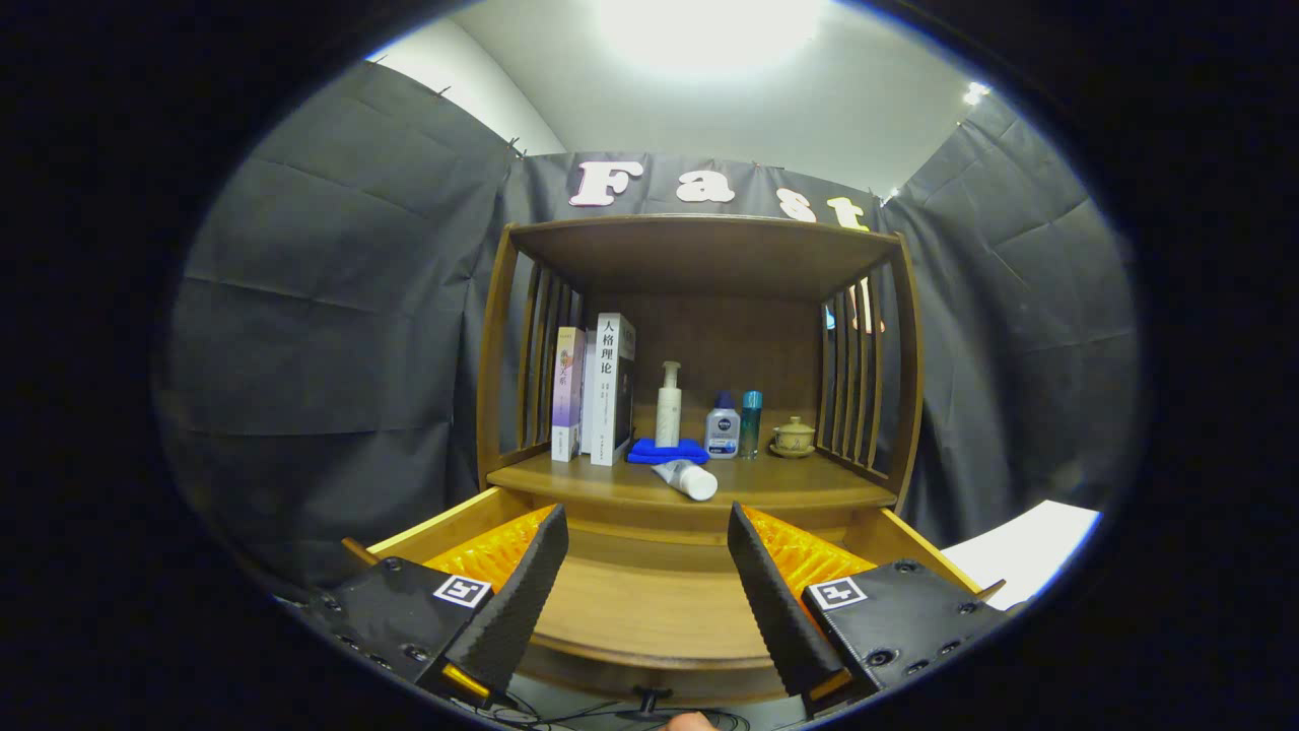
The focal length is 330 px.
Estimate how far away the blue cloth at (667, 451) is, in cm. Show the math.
Physical size ≈ 12.6 cm
Edges: (630, 451), (705, 451)
Size in pixels = 705 - 630 = 75 px
Distance = focal length × physical size / size in pixels = 330 × 12.6 / 75 = 55.4 cm
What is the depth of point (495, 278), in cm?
38.9
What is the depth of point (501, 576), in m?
0.078
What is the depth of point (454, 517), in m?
0.283
